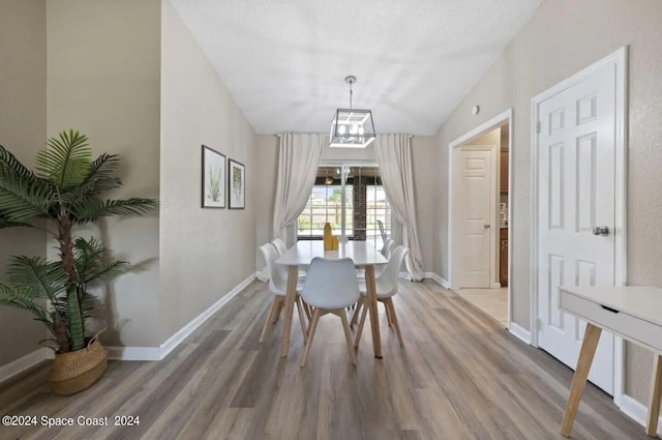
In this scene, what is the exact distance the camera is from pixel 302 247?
129 inches

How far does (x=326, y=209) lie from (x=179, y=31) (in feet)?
10.7

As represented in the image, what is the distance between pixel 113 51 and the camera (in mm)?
2250

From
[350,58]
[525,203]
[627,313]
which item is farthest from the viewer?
[350,58]

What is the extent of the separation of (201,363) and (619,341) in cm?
270

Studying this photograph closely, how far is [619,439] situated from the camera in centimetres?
149

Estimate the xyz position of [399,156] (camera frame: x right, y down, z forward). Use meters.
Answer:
(1.13, -1.04, 4.96)

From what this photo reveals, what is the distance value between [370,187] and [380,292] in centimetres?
299

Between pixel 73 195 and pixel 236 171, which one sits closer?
pixel 73 195

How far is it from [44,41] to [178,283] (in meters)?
2.05

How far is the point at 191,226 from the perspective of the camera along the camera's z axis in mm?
2811

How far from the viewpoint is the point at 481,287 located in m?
4.39

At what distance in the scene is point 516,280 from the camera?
280 cm

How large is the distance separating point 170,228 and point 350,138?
181cm

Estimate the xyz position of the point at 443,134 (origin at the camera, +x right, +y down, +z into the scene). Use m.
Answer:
(1.73, -1.33, 4.66)

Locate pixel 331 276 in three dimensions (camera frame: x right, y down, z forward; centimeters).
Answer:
(0, 40, 211)

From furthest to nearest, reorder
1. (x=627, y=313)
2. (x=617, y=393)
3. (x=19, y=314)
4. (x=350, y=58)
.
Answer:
1. (x=350, y=58)
2. (x=19, y=314)
3. (x=617, y=393)
4. (x=627, y=313)

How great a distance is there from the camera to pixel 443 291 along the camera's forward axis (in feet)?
14.0

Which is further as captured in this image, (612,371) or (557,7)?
(557,7)

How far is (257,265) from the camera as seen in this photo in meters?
5.03

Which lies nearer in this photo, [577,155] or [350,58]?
[577,155]

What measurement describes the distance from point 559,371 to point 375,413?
1450 mm

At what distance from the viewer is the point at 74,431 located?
1.53m
